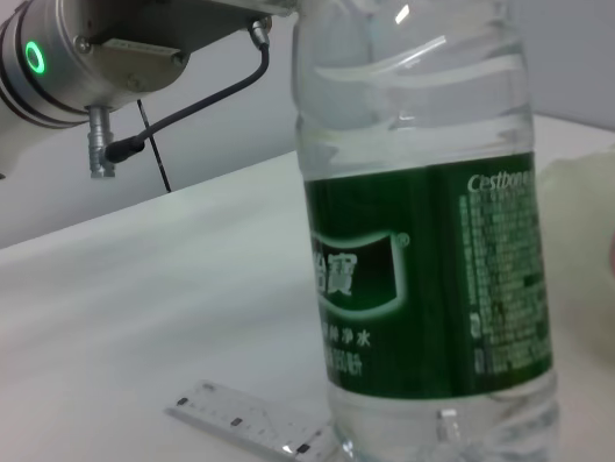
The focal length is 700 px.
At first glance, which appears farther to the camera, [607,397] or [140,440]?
[140,440]

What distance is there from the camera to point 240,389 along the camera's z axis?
388 millimetres

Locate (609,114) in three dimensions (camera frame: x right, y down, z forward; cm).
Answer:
(25.9, -10.0, 61.3)

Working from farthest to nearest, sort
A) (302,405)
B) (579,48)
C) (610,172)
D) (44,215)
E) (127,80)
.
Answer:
(44,215) > (579,48) > (610,172) > (302,405) > (127,80)

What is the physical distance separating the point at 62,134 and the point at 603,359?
22.51 inches

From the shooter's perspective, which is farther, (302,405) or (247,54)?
(247,54)

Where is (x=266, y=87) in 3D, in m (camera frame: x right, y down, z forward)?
(-0.045, -0.160, 0.783)

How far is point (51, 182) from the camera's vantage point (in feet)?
2.40

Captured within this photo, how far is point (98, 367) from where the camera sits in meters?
0.44

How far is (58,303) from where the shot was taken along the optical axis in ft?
1.80

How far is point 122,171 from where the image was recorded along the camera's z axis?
2.519 ft

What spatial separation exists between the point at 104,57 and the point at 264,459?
0.19m

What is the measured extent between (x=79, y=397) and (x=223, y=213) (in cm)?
26.6

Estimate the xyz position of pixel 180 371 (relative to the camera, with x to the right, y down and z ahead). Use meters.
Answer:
(-0.075, 0.083, 0.417)

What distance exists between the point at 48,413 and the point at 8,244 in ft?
1.23

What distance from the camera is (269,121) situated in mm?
797

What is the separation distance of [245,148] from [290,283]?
1.133 ft

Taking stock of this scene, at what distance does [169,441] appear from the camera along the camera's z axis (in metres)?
0.36

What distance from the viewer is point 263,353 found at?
1.359ft

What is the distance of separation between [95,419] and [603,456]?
257 mm

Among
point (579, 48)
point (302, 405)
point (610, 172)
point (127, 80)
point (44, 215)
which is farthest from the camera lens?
point (44, 215)

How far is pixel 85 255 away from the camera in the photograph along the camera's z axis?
2.068 ft

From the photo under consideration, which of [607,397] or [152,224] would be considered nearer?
[607,397]
